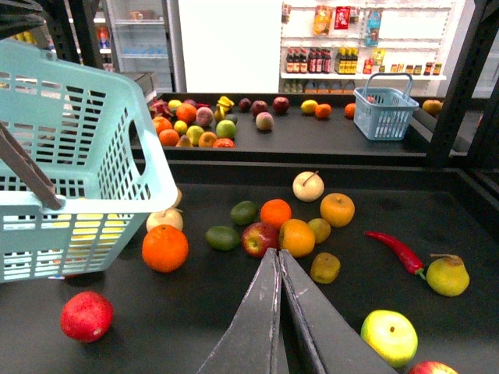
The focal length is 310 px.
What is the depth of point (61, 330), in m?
0.55
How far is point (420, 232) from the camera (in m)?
0.79
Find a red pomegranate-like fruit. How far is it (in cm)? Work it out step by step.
Pixel: (85, 316)
Endpoints: (64, 305), (109, 328)
Size in pixels = sqrt((109 - 64)^2 + (328 - 305)^2) = 51 px
True size: about 8.6 cm
Distance from the camera = focal length * true size / size in pixels = 310 * 8.6 / 51 = 52.3 cm
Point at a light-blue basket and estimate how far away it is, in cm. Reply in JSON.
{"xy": [77, 156], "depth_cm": 54.6}
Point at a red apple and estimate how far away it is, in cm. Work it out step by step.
Pixel: (260, 239)
Endpoints: (243, 249), (275, 229)
Size in pixels = sqrt((275 - 243)^2 + (249 - 229)^2) = 38 px
True size: about 8.4 cm
Distance from the camera = focal length * true size / size in pixels = 310 * 8.4 / 38 = 68.5 cm
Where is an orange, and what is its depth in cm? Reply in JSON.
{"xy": [165, 248], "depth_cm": 63.3}
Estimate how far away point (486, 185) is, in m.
0.89
